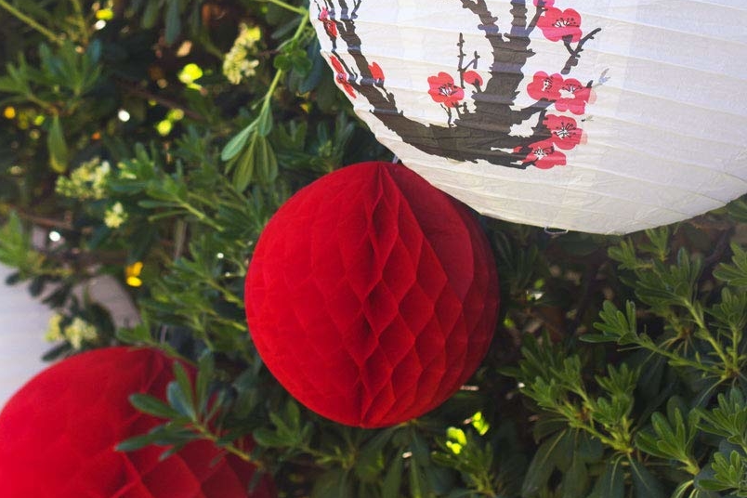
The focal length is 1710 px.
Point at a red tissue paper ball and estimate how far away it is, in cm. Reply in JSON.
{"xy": [373, 295], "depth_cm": 91.9}
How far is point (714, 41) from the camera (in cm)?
80.4
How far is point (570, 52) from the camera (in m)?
0.81
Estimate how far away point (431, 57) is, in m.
0.83
